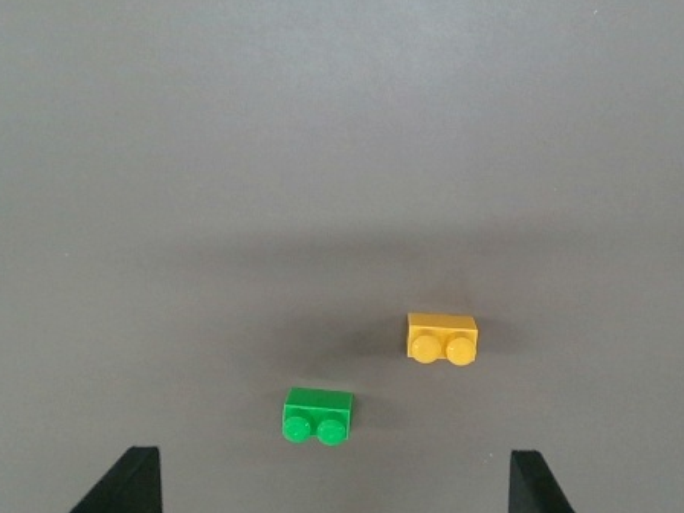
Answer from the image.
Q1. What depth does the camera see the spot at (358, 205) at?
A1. 21.5 inches

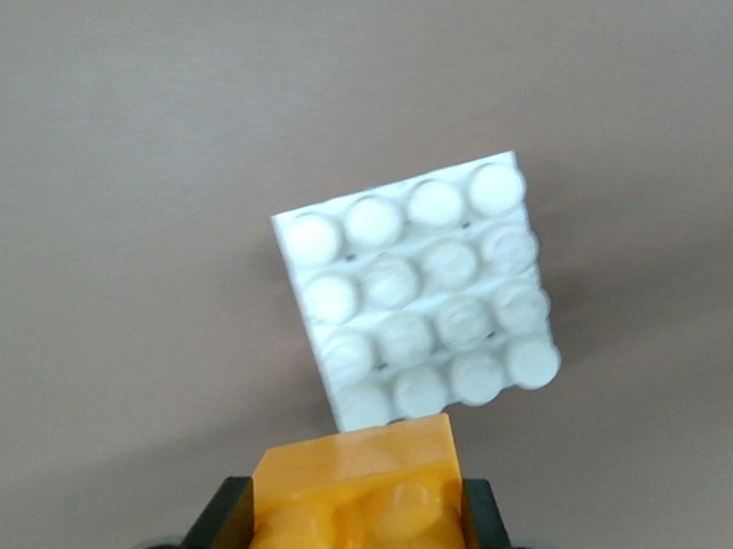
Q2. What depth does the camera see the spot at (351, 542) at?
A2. 5.6 inches

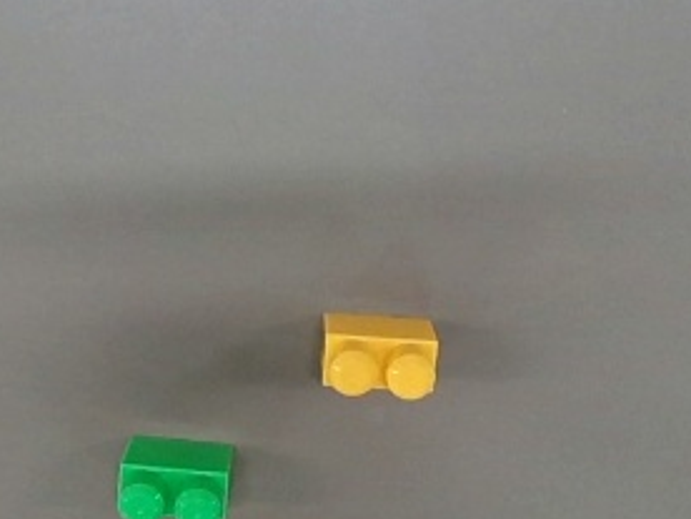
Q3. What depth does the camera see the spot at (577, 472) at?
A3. 24.1 inches

